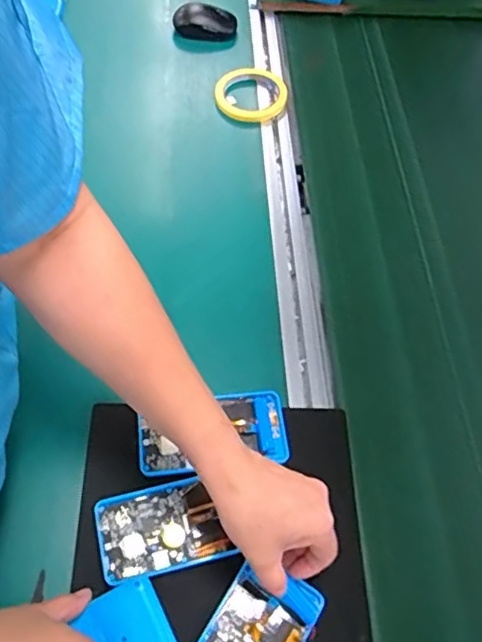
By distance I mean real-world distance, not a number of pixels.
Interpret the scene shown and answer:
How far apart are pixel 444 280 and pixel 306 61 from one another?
0.422 m

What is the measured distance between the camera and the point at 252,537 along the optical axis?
1.379 ft

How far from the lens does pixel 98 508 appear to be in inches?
20.39

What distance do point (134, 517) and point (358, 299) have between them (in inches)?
13.10

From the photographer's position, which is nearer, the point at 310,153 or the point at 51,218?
the point at 51,218

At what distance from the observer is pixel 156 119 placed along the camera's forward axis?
2.591ft

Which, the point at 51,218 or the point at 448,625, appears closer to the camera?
the point at 51,218

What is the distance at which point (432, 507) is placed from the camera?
0.558 metres

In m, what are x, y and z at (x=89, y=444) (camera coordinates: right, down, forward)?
(-0.147, 0.118, 0.555)

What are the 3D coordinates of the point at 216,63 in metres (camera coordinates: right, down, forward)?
(-0.039, -0.390, 0.859)

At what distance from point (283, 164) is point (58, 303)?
18.45 inches

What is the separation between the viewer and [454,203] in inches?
29.10

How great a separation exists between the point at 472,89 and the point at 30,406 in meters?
0.762

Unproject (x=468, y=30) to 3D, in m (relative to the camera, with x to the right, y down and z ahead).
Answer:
(0.366, -0.472, 0.950)

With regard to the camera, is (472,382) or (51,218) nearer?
(51,218)

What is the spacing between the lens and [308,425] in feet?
1.911

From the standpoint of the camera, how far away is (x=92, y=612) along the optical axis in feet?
1.490

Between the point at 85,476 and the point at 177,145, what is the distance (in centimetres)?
44.6

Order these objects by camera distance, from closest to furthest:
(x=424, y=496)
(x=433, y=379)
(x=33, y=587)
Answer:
(x=33, y=587) < (x=424, y=496) < (x=433, y=379)

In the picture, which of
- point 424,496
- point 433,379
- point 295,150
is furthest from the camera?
point 295,150

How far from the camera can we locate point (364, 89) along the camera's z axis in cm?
84.6

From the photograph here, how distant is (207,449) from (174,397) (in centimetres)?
4.5

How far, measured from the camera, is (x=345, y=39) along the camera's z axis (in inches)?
35.43
